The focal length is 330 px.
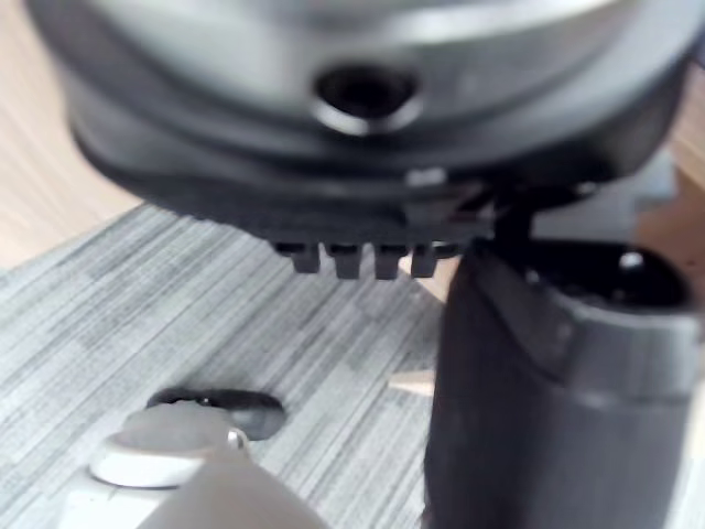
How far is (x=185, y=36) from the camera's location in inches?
1.54

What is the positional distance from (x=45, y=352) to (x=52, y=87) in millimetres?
362

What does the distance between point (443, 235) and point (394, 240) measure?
13 mm

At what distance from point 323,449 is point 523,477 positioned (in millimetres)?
531

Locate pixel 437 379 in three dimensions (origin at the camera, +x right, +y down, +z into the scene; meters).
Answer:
(0.015, 0.019, 0.069)

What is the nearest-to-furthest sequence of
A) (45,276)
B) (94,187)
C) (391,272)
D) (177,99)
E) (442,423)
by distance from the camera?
1. (177,99)
2. (442,423)
3. (391,272)
4. (94,187)
5. (45,276)

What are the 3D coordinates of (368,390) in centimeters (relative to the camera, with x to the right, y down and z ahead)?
(0.1, 17.7, 56.1)

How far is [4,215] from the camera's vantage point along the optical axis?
15.22 inches

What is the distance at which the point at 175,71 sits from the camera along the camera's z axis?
41 mm

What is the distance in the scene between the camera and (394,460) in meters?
0.54

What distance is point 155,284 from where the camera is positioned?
530 mm

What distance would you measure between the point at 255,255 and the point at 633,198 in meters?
0.59

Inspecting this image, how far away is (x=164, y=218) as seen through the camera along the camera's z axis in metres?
0.56

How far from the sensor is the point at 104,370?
0.48 meters

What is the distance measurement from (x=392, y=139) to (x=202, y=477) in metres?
0.28

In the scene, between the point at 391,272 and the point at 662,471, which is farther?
the point at 391,272

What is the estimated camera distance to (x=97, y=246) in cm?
52.7

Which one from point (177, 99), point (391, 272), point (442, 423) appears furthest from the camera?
point (391, 272)

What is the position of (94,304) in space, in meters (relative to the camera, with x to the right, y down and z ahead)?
(-0.418, 0.027, 0.502)

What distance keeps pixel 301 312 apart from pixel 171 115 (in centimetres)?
53.9

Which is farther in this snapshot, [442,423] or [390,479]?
[390,479]

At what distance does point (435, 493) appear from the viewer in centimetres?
6.6

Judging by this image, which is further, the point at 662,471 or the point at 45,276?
the point at 45,276
